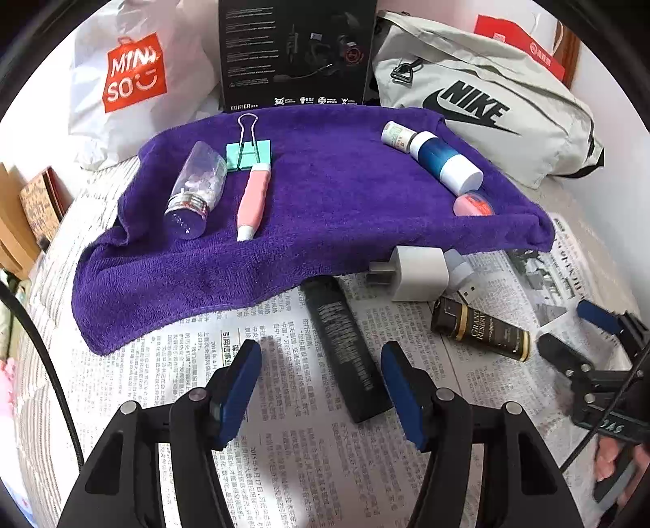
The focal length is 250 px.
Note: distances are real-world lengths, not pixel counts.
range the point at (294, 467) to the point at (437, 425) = 2.7 in
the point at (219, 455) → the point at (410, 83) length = 17.5 in
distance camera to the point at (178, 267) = 4.2 in
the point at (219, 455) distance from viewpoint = 3.6 in
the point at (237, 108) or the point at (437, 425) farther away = the point at (237, 108)
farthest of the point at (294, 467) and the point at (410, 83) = the point at (410, 83)
